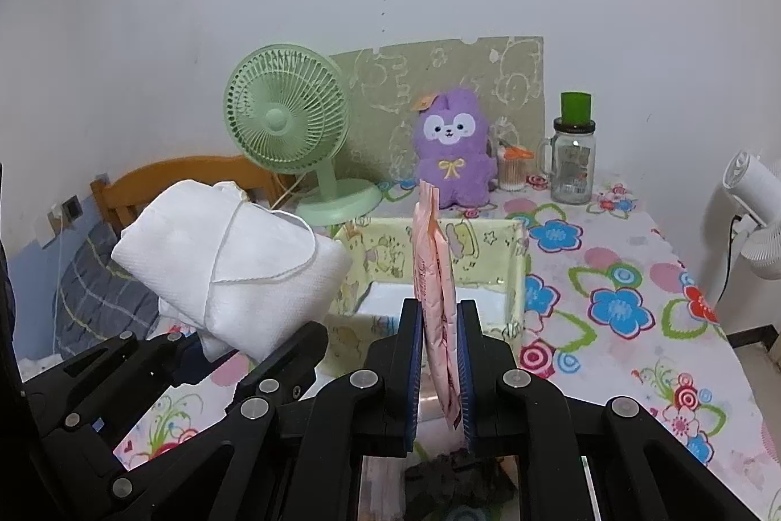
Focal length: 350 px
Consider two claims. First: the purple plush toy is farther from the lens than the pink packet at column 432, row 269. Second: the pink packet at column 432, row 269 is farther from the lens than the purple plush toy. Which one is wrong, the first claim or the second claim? the second claim
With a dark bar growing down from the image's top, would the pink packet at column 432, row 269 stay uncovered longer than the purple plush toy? yes
